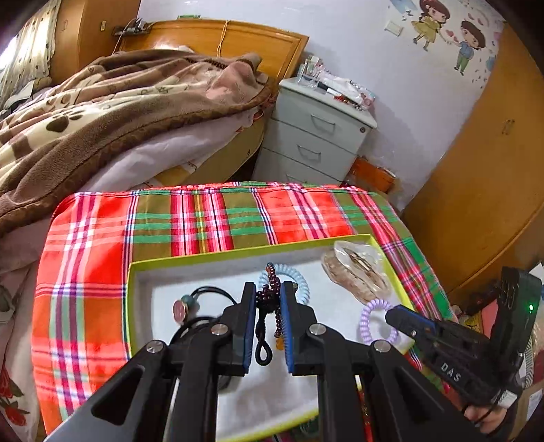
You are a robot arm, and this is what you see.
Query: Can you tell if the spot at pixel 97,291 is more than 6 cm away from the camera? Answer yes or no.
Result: yes
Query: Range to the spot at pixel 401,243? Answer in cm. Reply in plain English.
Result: It's roughly 33.0 cm from the lens.
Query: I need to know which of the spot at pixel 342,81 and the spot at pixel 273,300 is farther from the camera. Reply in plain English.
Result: Looks like the spot at pixel 342,81.
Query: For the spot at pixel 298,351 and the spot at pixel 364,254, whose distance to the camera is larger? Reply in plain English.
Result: I think the spot at pixel 364,254.
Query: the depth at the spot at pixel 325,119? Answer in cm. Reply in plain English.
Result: Looks like 73.5 cm.
